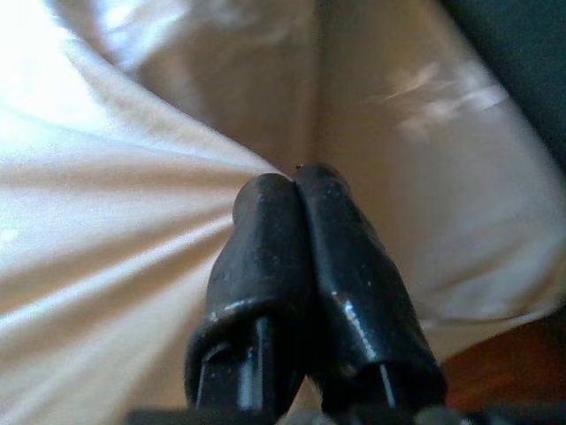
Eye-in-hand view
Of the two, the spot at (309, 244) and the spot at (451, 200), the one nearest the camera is the spot at (309, 244).
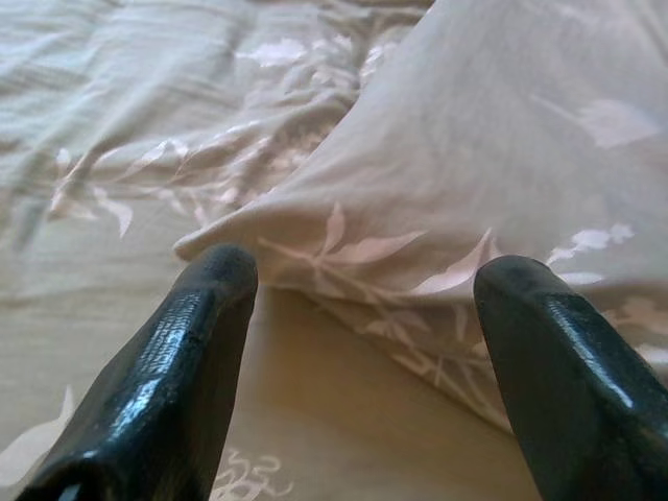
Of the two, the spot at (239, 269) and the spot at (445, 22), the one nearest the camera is the spot at (239, 269).
